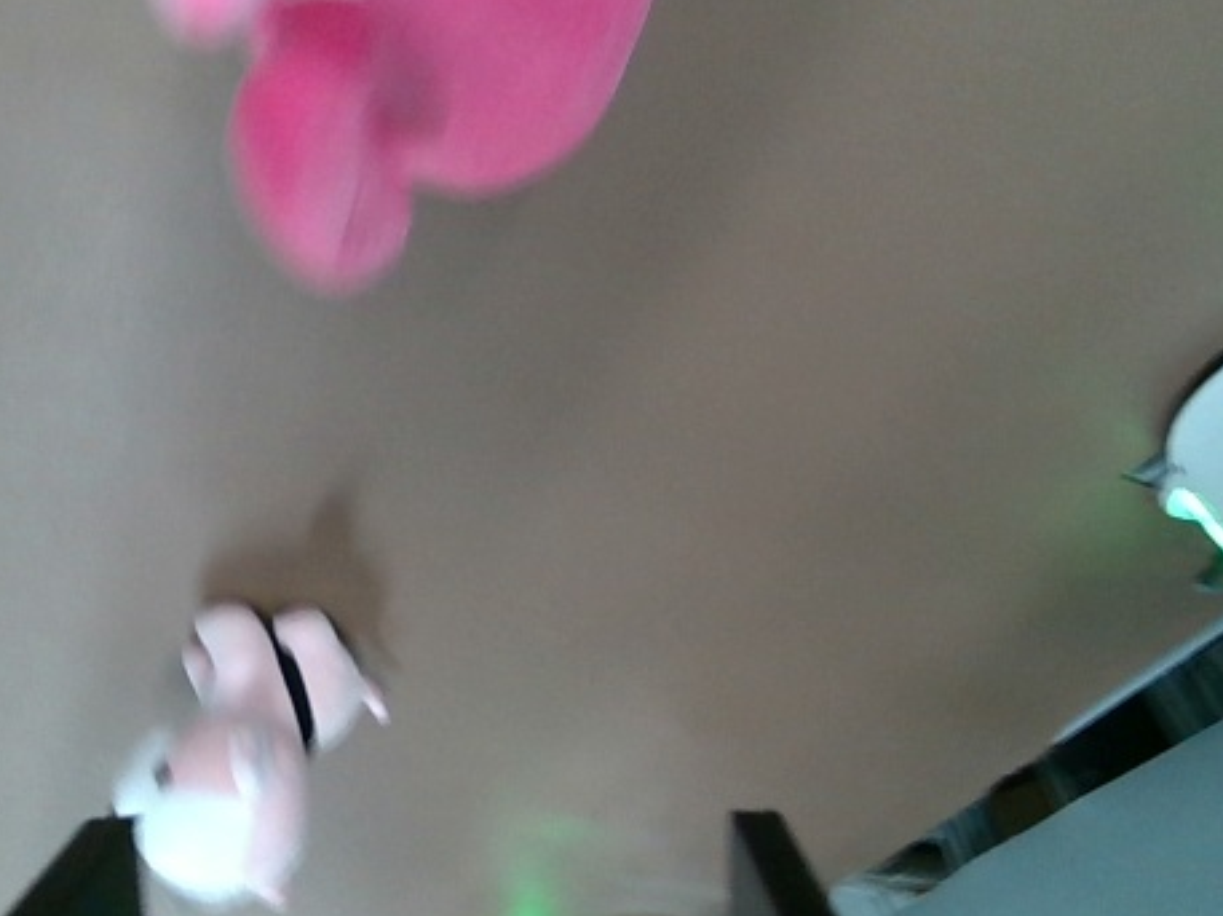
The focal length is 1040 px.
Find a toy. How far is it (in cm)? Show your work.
Pixel: (215, 791)
Edge pixels: (182, 889), (321, 611)
Apparent size = √((321 - 182)² + (889 - 611)²) = 311 px
Real size ≈ 18.5 cm
Depth = focal length · real size / apparent size = 1040 · 18.5 / 311 = 61.9 cm
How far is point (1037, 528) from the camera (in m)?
0.692
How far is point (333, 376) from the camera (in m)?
0.563
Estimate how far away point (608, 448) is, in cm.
61.5
